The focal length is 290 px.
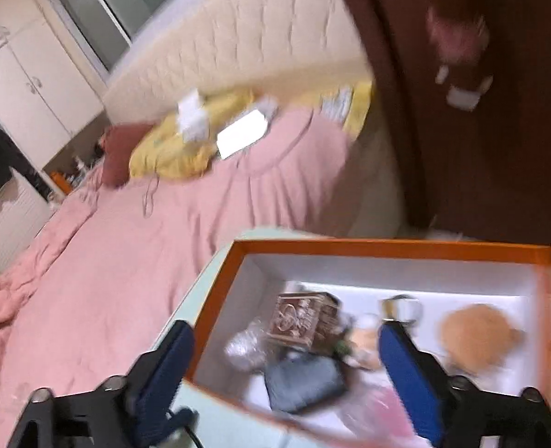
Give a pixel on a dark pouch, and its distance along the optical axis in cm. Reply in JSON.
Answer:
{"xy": [302, 382], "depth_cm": 17.1}

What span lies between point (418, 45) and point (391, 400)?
626 mm

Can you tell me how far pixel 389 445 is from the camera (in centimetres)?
13.2

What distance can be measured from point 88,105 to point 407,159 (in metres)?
1.980

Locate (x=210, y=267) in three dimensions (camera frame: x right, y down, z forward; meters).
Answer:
(-0.079, 0.052, 0.338)

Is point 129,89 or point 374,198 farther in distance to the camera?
point 129,89

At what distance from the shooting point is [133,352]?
1.387 ft

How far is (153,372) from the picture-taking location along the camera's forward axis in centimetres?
7.2

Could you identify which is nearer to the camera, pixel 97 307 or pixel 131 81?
pixel 97 307

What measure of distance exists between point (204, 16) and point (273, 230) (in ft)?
2.547

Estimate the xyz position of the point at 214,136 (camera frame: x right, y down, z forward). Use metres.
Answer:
(-0.180, -0.257, 0.796)

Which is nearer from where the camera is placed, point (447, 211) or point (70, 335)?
point (70, 335)

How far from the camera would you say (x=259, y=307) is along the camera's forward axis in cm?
26.0

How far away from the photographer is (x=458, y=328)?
5.72 inches

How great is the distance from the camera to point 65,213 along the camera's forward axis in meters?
1.248

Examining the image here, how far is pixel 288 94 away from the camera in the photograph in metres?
0.789

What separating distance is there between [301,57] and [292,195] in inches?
16.33

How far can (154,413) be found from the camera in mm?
65
